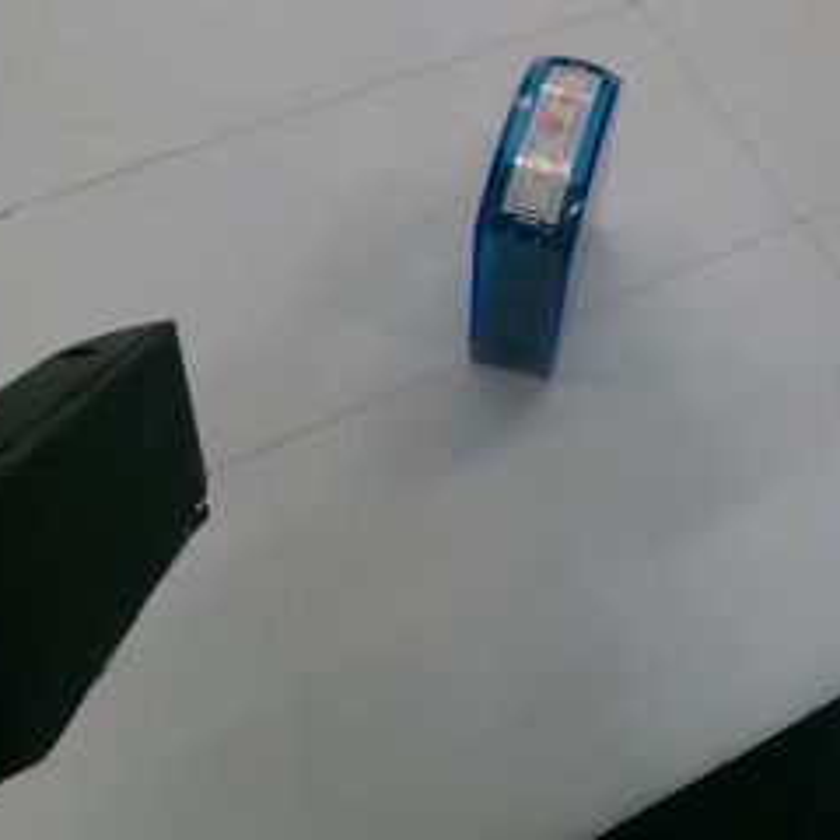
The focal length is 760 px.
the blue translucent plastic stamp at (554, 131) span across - 0.018 metres.
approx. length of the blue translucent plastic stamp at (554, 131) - 0.069 metres.
